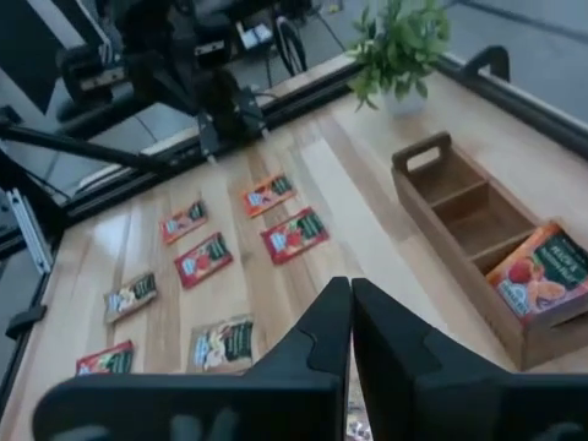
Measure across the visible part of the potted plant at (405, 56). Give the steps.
Real size ≈ 11.9 cm
Edges: (350, 55), (436, 58)
Apparent size = √((436 − 350)² + (58 − 55)²) = 86 px
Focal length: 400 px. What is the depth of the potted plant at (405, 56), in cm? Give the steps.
Distance from the camera = focal length × real size / apparent size = 400 × 11.9 / 86 = 55.3 cm
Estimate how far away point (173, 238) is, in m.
0.59
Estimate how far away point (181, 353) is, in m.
0.43
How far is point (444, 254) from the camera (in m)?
0.39
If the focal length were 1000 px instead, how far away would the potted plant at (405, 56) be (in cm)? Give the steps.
Distance from the camera = focal length × real size / apparent size = 1000 × 11.9 / 86 = 138.4 cm
